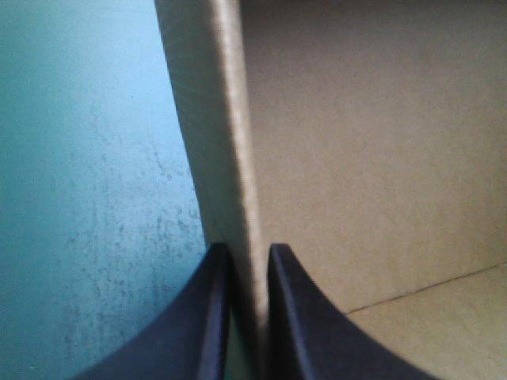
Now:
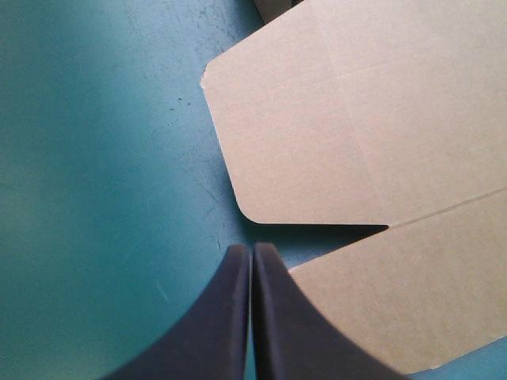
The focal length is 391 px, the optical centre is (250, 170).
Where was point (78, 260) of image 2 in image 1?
out of view
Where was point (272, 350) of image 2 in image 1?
on the gripper
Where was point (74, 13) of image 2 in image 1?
out of view
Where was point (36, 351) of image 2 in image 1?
out of view
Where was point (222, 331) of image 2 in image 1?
on the gripper
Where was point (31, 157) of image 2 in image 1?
out of view
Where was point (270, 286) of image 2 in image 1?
on the gripper
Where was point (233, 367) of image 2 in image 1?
on the gripper
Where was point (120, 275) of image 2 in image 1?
out of view
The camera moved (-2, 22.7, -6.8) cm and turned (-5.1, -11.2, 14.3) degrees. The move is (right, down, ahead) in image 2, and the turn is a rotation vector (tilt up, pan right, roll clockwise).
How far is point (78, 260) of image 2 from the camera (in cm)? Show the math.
Same point in image 1: out of view, so can't triangulate
Depth by eye ≈ 30.9 cm
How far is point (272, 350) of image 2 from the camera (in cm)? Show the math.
Same point in image 1: it moves with the camera, so can't triangulate
Depth by eye ≈ 6.7 cm
